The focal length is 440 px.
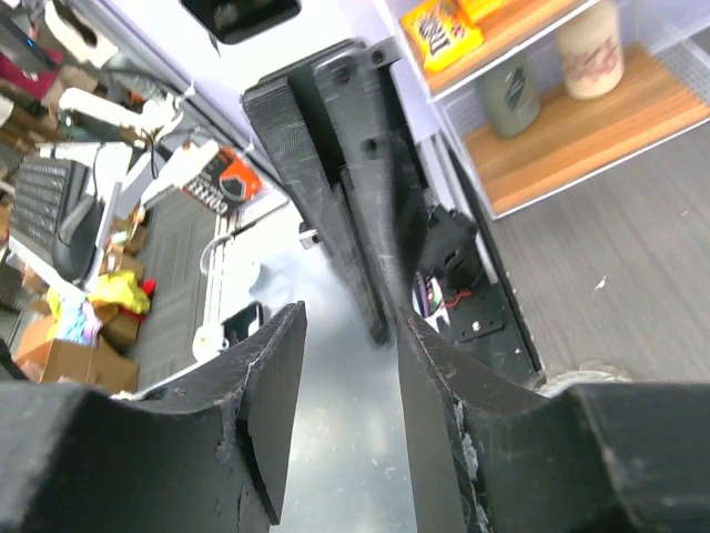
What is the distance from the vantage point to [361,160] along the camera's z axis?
7.22 inches

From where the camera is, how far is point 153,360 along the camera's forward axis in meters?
2.277

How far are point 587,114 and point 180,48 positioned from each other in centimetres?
60.2

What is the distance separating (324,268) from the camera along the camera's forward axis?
0.794m

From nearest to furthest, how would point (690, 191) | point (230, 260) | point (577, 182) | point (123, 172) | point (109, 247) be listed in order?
point (123, 172) < point (690, 191) < point (577, 182) < point (230, 260) < point (109, 247)

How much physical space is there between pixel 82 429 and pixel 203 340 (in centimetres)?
82.0

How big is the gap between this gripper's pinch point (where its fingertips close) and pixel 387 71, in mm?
119

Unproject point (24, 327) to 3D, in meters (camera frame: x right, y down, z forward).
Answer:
(-2.341, 0.431, 3.031)

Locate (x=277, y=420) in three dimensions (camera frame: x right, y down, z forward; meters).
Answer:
(-0.019, 0.037, 0.104)

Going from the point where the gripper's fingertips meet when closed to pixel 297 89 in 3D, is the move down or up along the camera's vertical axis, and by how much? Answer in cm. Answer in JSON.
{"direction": "up", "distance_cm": 9.4}

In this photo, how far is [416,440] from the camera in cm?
10.3

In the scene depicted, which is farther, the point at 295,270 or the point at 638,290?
the point at 295,270

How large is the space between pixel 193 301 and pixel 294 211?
1.621 m

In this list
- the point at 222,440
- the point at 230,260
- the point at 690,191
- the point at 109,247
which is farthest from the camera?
the point at 109,247

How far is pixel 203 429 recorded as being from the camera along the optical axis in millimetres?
54

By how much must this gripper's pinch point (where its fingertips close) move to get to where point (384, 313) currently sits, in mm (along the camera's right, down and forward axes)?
(14, 2, 33)

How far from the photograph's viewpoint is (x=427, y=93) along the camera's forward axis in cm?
48.2

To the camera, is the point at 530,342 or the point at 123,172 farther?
the point at 530,342

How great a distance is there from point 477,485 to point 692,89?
70.3cm

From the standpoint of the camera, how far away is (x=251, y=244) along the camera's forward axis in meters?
0.954

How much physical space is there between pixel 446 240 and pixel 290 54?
0.359 metres

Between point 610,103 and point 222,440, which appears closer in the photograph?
point 222,440

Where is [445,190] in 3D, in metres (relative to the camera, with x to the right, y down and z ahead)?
(0.149, -0.127, 0.731)

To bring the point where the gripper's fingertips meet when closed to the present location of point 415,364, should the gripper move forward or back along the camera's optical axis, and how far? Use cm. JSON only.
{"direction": "back", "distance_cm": 4.4}

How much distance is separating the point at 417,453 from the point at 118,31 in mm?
686

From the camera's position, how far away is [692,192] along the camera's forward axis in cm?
51.7

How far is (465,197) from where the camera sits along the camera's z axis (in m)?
0.702
